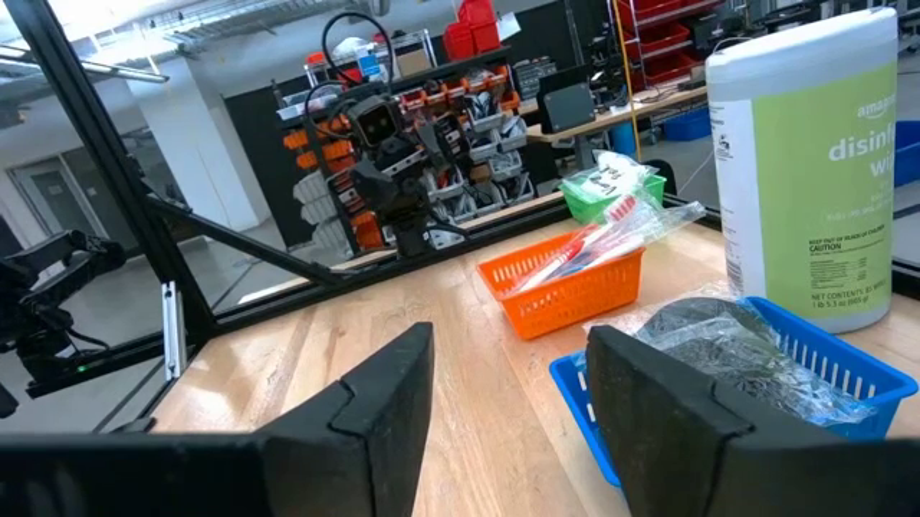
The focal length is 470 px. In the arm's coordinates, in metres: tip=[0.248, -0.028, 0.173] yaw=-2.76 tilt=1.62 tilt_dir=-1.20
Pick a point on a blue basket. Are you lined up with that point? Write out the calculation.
Blue basket: pixel (820, 351)
Spot straight below the gripper: below the image
Error right in the image ~ 0.162 m
Error up in the image ~ 0.138 m
Image right, in the arm's axes = (cos(yaw), sin(yaw)) = (cos(-2.76), sin(-2.76)) = (-0.928, -0.372)
Image up, in the arm's axes = (-sin(yaw), cos(yaw)) = (0.372, -0.928)
Move = error right * image right + error up * image up = 0.162 * (-0.928, -0.372) + 0.138 * (0.372, -0.928) = (-0.099, -0.188) m
Goal = tip + move = (0.248, -0.028) + (-0.099, -0.188) = (0.149, -0.216) m
Distance to move = sqrt((-0.099)**2 + (-0.188)**2) = 0.212 m
Lined up (within 0.02 m)? 0.212 >= 0.02, so no
